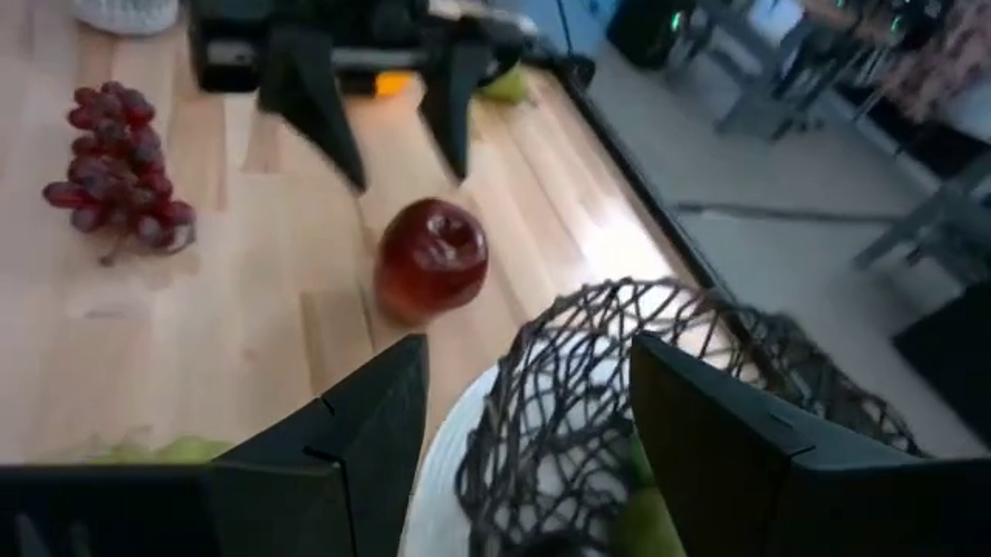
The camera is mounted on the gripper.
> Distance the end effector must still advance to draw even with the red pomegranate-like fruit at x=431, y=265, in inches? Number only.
8.1
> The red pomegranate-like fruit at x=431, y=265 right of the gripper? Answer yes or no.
no
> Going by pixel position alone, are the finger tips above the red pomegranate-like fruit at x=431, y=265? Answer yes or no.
no
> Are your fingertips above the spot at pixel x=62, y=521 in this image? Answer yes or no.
yes
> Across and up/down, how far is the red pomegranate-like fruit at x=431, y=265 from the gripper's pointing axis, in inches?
2.0 left / 2.0 down
